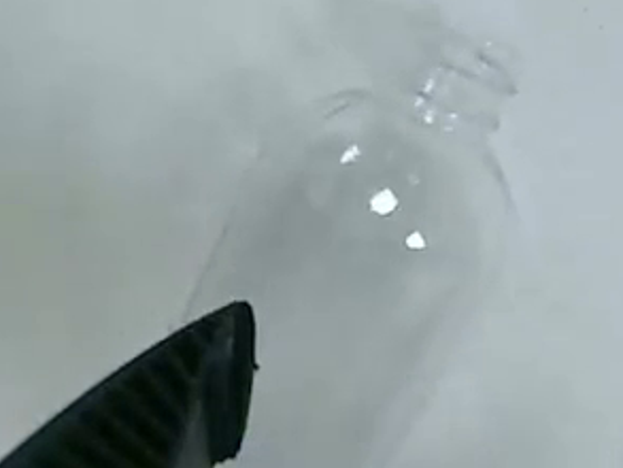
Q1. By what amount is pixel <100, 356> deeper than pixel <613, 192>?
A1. About 3.3 centimetres.

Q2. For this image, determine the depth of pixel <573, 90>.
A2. About 17.1 centimetres.

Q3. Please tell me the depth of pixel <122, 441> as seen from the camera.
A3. About 10.8 centimetres.

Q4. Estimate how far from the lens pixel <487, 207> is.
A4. About 17.7 centimetres.

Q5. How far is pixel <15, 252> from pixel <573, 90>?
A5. About 11.8 centimetres.

